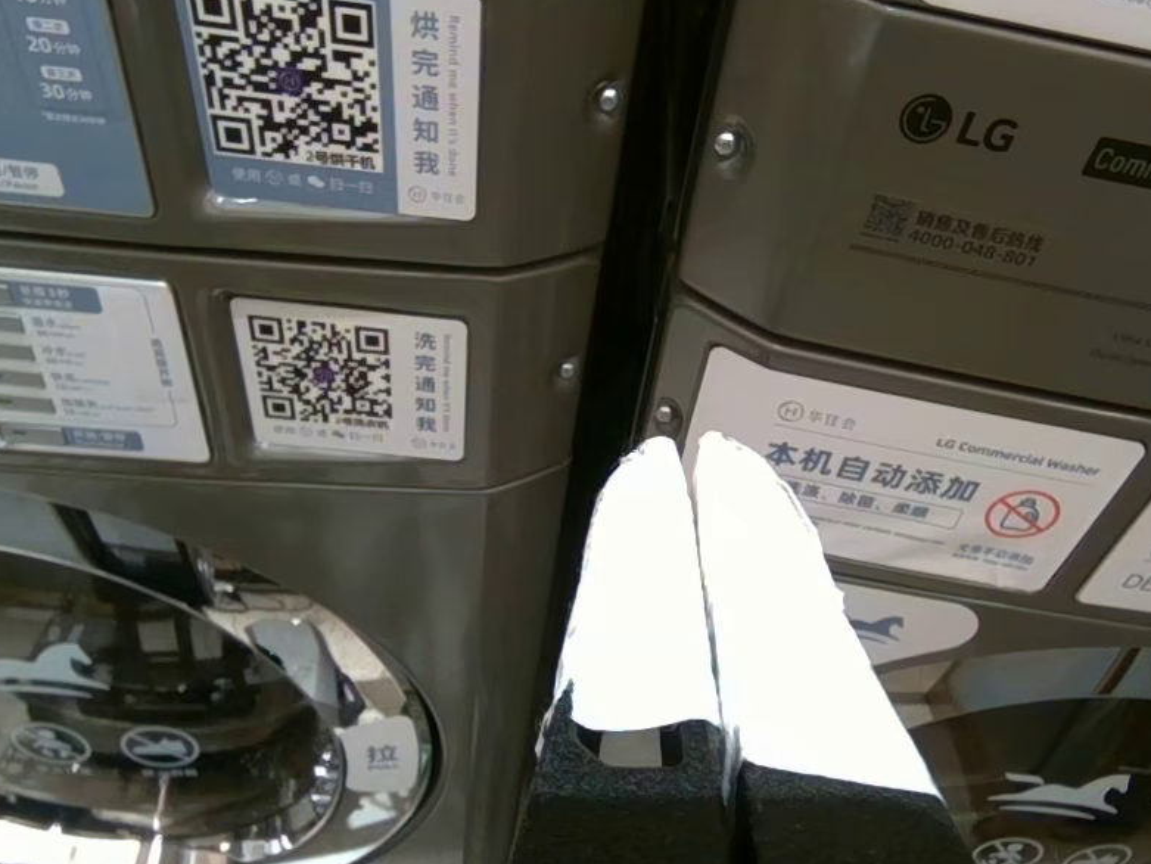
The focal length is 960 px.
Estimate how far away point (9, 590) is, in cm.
57.7
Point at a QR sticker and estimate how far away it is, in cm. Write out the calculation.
Position in the image: (282, 40)
Endpoints: (198, 65), (381, 87)
Apparent size = √((381 - 198)² + (87 - 65)²) = 184 px
True size ≈ 6.2 cm
Depth = focal length · true size / apparent size = 960 · 6.2 / 184 = 32.3 cm
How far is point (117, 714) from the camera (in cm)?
67.4
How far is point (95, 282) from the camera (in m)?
0.39
